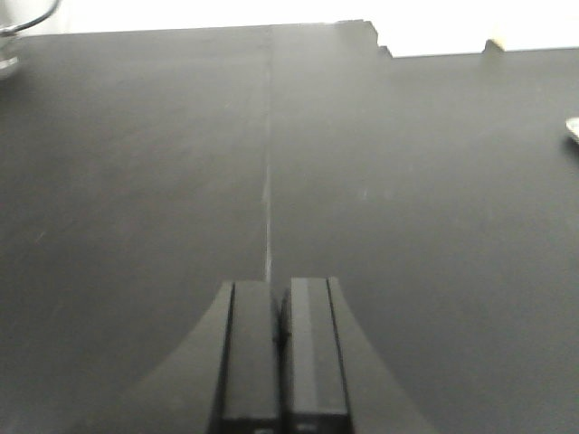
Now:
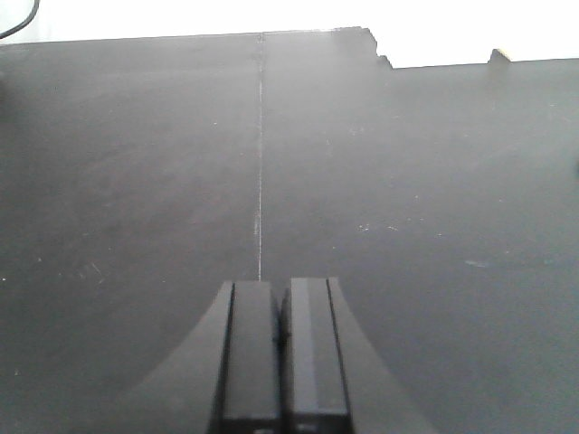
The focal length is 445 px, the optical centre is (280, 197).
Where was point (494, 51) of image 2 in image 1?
[488, 41]
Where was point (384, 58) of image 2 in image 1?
[384, 48]
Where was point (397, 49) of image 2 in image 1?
[397, 39]
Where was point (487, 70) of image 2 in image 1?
[481, 59]
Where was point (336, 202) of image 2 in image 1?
[337, 173]
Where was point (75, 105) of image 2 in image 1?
[95, 90]
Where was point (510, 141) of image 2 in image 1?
[500, 121]
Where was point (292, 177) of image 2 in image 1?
[297, 152]
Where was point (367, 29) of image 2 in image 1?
[369, 22]
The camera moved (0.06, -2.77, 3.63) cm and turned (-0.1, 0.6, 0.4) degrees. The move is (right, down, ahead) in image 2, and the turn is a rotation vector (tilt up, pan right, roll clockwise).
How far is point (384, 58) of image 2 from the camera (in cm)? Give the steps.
In image 1: (384, 48)
Lens distortion: small
With the camera's turn undone = (384, 48) rotated by (0.1, -0.6, -0.4) degrees = (378, 47)
Disparity in y = 47 − 58 = -11 px
Pixels from centre = 47 − 197 = -150 px
Depth = (focal length × move down − pixels from centre × move ahead) ÷ disparity = (445 × (-2.77) − (-150) × 3.63) ÷ (-11) = (-1232.65 − (-544.5)) ÷ (-11) = -688.15 ÷ (-11) = 62.6 cm
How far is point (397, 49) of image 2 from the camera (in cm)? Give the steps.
In image 1: (397, 39)
Lens distortion: small
With the camera's turn undone = (397, 39) rotated by (0.1, -0.6, -0.4) degrees = (391, 38)
Disparity in y = 38 − 49 = -11 px
Pixels from centre = 38 − 197 = -159 px
Depth = (focal length × move down − pixels from centre × move ahead) ÷ disparity = (445 × (-2.77) − (-159) × 3.63) ÷ (-11) = (-1232.65 − (-577.17)) ÷ (-11) = -655.48 ÷ (-11) = 59.6 cm
